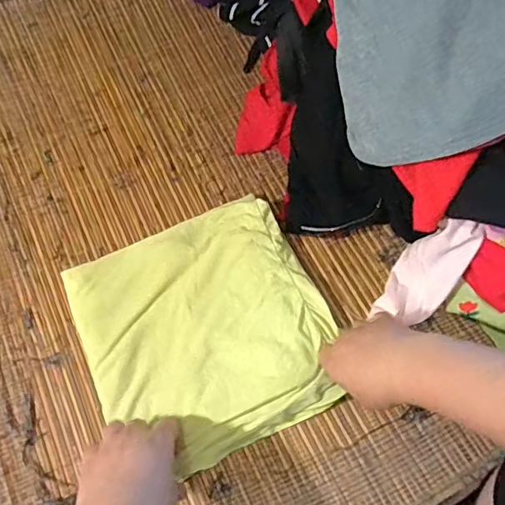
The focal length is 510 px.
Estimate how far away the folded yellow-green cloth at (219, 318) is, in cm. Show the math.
Opposite edges: (95, 389), (322, 294)
Physical size ~ 24.5 cm
Apparent size = sqrt((322 - 95)**2 + (389 - 294)**2) = 246 px
Distance = focal length * physical size / apparent size = 510 * 24.5 / 246 = 50.8 cm
